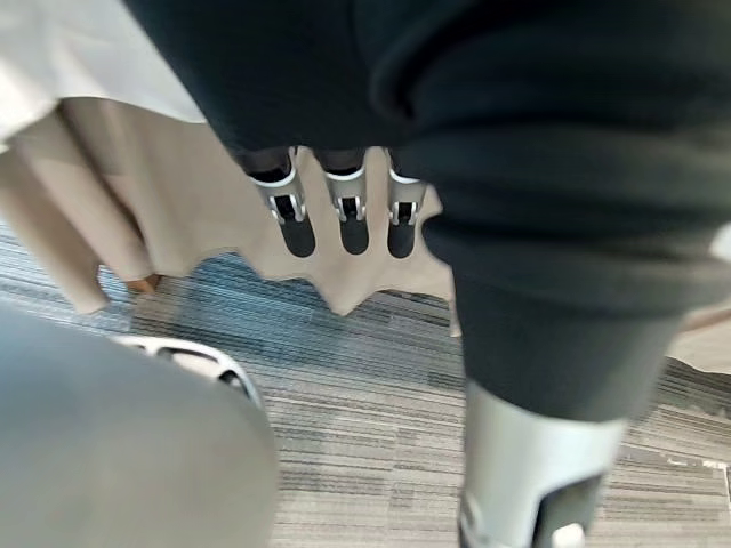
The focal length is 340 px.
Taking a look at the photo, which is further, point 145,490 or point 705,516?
point 705,516

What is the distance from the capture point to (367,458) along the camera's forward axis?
0.608 metres

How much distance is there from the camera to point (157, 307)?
0.567m

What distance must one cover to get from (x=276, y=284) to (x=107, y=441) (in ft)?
1.715

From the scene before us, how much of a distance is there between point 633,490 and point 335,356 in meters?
0.781

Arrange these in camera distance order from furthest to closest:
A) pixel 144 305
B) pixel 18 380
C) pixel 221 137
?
pixel 144 305
pixel 18 380
pixel 221 137

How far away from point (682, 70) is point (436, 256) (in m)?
0.041

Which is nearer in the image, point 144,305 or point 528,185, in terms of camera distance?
point 528,185

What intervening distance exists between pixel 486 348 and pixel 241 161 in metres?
0.090

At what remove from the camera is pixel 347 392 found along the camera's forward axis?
630 mm

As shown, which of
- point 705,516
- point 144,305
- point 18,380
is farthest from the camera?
point 705,516

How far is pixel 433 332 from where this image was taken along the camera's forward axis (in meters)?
0.724

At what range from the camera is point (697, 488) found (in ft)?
2.888

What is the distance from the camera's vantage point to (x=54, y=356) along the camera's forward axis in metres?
0.133

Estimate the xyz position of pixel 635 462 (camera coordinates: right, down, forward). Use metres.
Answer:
(0.625, 0.428, 0.828)

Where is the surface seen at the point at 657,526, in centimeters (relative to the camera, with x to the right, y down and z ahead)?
(66.4, 57.1, 80.6)

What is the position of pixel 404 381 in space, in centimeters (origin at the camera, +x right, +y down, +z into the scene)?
(5.8, 19.0, 67.3)

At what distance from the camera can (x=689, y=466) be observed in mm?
888

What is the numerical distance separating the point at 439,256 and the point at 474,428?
0.121ft

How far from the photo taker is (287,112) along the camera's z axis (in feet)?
0.242

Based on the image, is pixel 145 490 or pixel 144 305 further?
pixel 144 305

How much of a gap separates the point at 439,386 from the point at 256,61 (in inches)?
27.36

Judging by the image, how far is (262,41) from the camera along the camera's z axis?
0.061 meters
